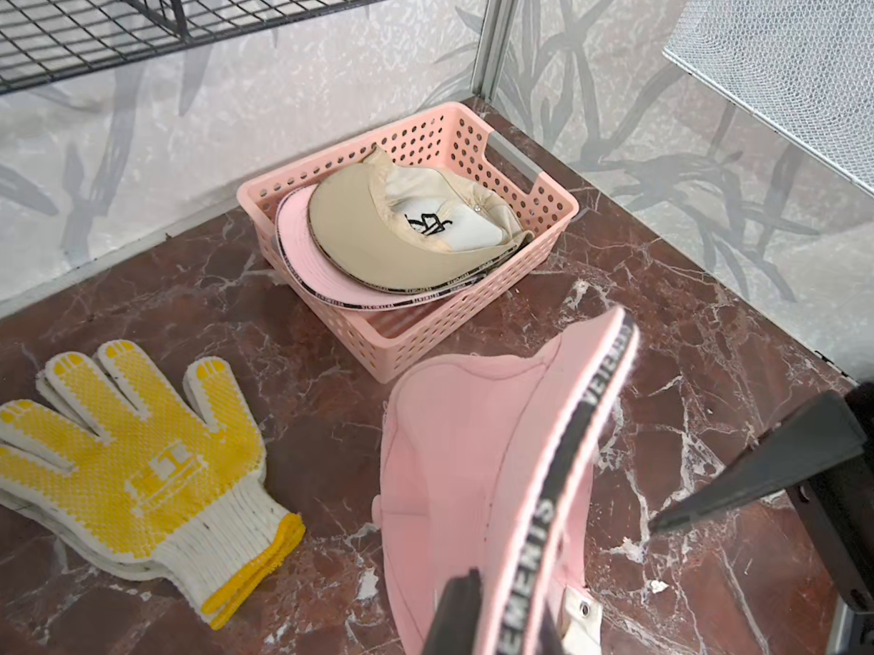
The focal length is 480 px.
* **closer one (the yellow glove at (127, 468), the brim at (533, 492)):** the brim
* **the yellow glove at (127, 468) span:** 23.0 cm
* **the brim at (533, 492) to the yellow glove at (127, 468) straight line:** 39.7 cm
